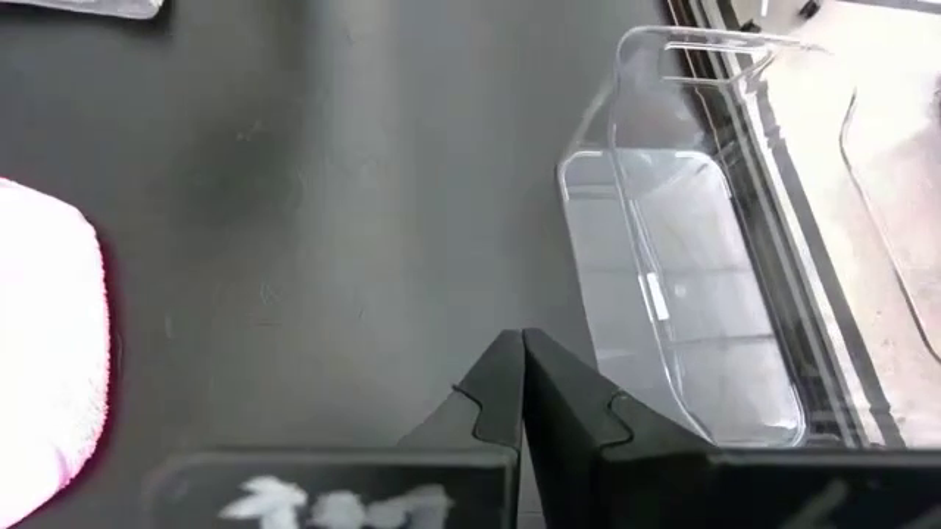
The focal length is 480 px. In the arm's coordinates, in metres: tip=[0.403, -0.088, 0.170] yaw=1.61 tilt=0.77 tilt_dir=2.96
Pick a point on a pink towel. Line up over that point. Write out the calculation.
Pink towel: pixel (53, 303)
Spot straight below the gripper: (426, 415)
Error right in the picture ≈ -0.197 m
Error up in the picture ≈ 0.051 m
Picture right, in the arm's axes = (cos(yaw), sin(yaw)) = (cos(1.61), sin(1.61)) = (-0.039, 0.999)
Picture up, in the arm's axes = (-sin(yaw), cos(yaw)) = (-0.999, -0.039)
Move = error right * picture right + error up * picture up = -0.197 * (-0.039, 0.999) + 0.051 * (-0.999, -0.039) = (-0.043, -0.199) m
Goal = tip + move = (0.403, -0.088) + (-0.043, -0.199) = (0.360, -0.287) m
Distance to move = sqrt((-0.043)^2 + (-0.199)^2) = 0.204 m
Lined up already (within 0.02 m)? 0.204 >= 0.02, so no
